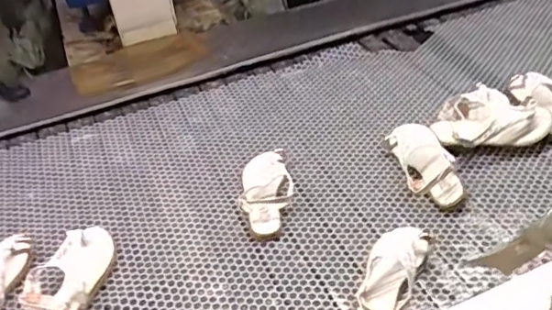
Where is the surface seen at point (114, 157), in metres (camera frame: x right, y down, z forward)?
(-0.375, 0.005, 1.268)

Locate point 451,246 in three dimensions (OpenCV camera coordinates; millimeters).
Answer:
(292, 152, 912)

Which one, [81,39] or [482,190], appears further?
[81,39]

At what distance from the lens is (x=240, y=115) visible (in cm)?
126.6

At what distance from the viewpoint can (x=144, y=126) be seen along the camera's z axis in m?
1.304

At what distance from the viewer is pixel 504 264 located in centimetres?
41.7

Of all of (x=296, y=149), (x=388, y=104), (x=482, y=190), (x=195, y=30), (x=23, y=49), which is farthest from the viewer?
(x=23, y=49)

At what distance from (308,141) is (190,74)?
359 mm

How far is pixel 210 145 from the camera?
4.100 feet

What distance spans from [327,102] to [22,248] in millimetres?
720

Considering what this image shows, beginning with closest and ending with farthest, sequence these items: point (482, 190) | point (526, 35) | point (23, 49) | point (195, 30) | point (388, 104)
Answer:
point (482, 190) → point (388, 104) → point (526, 35) → point (195, 30) → point (23, 49)

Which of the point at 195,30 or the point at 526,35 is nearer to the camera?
the point at 526,35

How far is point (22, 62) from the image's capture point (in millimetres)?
2140

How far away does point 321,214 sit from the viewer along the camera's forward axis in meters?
1.001

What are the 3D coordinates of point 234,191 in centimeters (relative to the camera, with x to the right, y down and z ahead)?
(-8.2, 7.1, 107.5)

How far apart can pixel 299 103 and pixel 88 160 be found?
51.5 centimetres

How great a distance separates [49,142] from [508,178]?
1055mm

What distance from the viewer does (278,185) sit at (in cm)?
104.1

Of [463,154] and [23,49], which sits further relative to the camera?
[23,49]

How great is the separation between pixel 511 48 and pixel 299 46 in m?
0.555

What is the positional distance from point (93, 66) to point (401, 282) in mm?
1110

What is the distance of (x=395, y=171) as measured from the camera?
1.051m

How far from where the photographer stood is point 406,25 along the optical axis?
4.829 feet
